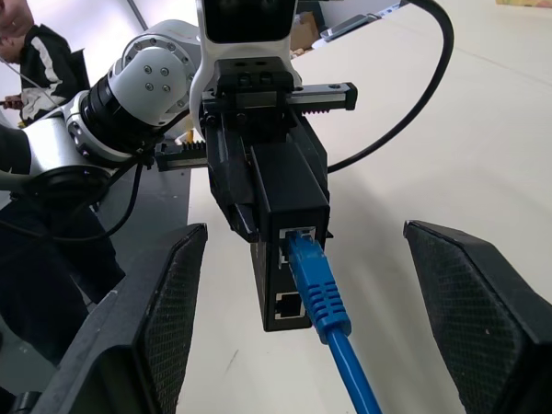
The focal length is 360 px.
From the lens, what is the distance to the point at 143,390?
62 mm

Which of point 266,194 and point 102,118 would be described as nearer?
point 266,194

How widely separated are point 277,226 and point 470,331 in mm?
61

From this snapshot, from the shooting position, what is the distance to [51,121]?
293 mm

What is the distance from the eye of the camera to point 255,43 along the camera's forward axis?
6.68 inches

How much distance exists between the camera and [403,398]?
0.207 m

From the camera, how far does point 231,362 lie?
26.7cm

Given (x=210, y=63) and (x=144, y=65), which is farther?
(x=144, y=65)

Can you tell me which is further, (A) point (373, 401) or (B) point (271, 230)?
(B) point (271, 230)

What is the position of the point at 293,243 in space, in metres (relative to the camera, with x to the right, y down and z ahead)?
(0.006, 0.012, 0.117)

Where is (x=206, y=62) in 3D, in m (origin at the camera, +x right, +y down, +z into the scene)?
(-0.033, -0.070, 0.174)

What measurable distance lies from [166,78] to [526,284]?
24.5 centimetres

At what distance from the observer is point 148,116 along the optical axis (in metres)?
0.271

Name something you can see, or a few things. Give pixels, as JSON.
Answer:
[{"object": "blue Ethernet cable", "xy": [334, 329]}, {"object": "person", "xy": [25, 55]}]

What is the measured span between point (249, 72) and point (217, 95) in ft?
0.061

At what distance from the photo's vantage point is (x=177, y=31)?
0.249 meters

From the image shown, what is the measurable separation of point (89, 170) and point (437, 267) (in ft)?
0.938

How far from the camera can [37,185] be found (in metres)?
0.281
